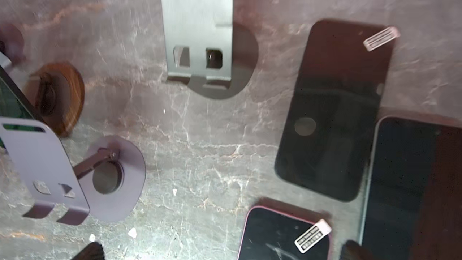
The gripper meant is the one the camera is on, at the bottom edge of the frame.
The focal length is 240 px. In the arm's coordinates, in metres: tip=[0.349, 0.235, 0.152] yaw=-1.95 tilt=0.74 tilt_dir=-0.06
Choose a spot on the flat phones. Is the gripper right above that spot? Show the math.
Flat phones: at (333, 110)
Going straight down, the gripper lands at: (255, 213)
Offset right in the image ≈ 0.073 m
Offset up in the image ≈ 0.083 m
Image right, in the arm's axes = (cos(yaw), sin(yaw)) = (cos(-1.95), sin(-1.95)) = (-0.370, -0.929)
Image up, in the arm's axes = (-sin(yaw), cos(yaw)) = (0.929, -0.370)
Move = offset right * image right + offset up * image up = 0.073 * (-0.370, -0.929) + 0.083 * (0.929, -0.370) = (0.050, -0.099) m
Goal = tip + move = (0.349, 0.235) + (0.050, -0.099) = (0.399, 0.136) m
Length of the move = sqrt(0.050^2 + (-0.099)^2) = 0.111 m
Lined up (within 0.02 m)? 0.111 >= 0.02, so no
